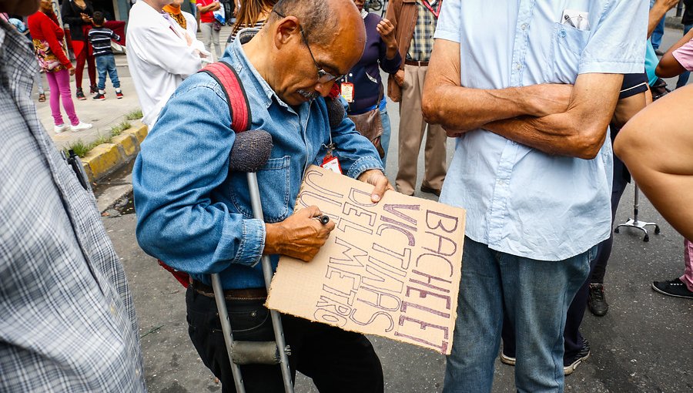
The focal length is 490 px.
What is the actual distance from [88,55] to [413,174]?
291 inches

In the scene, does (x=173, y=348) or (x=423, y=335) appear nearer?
(x=423, y=335)

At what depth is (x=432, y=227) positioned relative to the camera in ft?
5.44

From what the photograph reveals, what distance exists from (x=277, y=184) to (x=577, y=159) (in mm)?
980

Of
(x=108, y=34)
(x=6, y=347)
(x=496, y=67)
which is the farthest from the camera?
(x=108, y=34)

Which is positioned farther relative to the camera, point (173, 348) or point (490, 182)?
point (173, 348)

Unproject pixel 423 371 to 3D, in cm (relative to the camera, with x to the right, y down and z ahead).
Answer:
(43, 98, 273)

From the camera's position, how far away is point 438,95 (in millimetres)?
1711

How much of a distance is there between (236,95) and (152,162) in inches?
11.9

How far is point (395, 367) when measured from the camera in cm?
276

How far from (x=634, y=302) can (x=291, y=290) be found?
2.82 meters

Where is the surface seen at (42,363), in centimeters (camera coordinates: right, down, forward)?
(-57, 31, 92)

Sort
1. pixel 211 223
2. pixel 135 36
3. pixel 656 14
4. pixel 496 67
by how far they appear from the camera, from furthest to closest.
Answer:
pixel 135 36 > pixel 656 14 > pixel 496 67 > pixel 211 223

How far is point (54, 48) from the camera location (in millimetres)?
6418

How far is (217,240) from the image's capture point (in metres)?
1.33

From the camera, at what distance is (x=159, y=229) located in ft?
4.24

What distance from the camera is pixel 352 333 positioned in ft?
5.92

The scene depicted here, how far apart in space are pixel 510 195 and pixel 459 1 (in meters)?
0.69

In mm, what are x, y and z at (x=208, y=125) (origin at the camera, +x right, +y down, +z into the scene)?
(-369, -188, 1300)

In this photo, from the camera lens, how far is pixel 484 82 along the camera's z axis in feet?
5.48

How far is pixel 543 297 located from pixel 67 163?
1517 mm

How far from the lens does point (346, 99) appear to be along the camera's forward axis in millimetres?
3828
